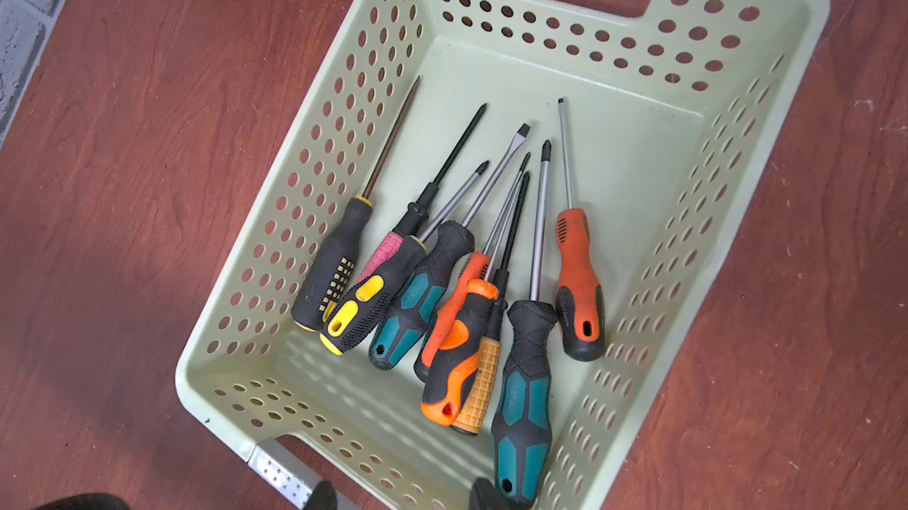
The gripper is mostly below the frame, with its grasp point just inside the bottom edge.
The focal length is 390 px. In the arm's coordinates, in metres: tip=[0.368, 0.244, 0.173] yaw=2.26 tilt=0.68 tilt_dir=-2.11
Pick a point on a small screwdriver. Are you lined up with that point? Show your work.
Small screwdriver: at (579, 298)
Spot straight below the gripper: (475, 420)
Offset right in the picture ≈ 0.060 m
Offset up in the picture ≈ 0.066 m
Picture right, in the arm's axes = (cos(yaw), sin(yaw)) = (cos(2.26), sin(2.26)) = (-0.636, 0.772)
Picture up, in the arm's axes = (-sin(yaw), cos(yaw)) = (-0.772, -0.636)
Move = offset right × picture right + offset up × picture up = 0.060 × (-0.636, 0.772) + 0.066 × (-0.772, -0.636) = (-0.089, 0.004) m
New position = tip + move = (0.368, 0.244) + (-0.089, 0.004) = (0.279, 0.248) m
Distance to move = √((-0.089)² + 0.004²) = 0.089 m
Lined up (within 0.02 m)? 0.089 ≥ 0.02, so no
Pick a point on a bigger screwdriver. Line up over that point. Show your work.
Bigger screwdriver: at (415, 302)
Spot straight below the gripper: (475, 420)
Offset right in the picture ≈ -0.035 m
Offset up in the picture ≈ 0.065 m
Picture right, in the arm's axes = (cos(yaw), sin(yaw)) = (cos(2.26), sin(2.26)) = (-0.636, 0.772)
Picture up, in the arm's axes = (-sin(yaw), cos(yaw)) = (-0.772, -0.636)
Move = offset right × picture right + offset up × picture up = -0.035 × (-0.636, 0.772) + 0.065 × (-0.772, -0.636) = (-0.028, -0.068) m
New position = tip + move = (0.368, 0.244) + (-0.028, -0.068) = (0.340, 0.176) m
Distance to move = √((-0.028)² + (-0.068)²) = 0.074 m
Lined up to begin with (within 0.02 m)? 0.074 ≥ 0.02, so no
